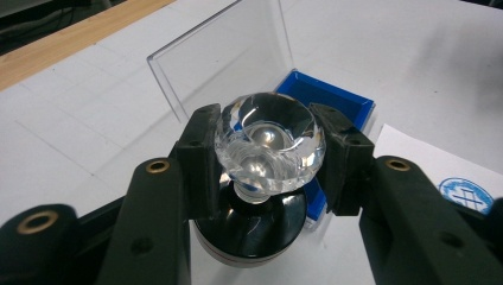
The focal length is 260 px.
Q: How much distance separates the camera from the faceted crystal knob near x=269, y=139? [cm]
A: 9.6 cm
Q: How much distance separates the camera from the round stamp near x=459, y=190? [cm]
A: 19.8 cm
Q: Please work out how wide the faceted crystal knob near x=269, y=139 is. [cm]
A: 3.9 cm
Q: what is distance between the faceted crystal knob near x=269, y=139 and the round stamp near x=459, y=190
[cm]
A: 18.9 cm
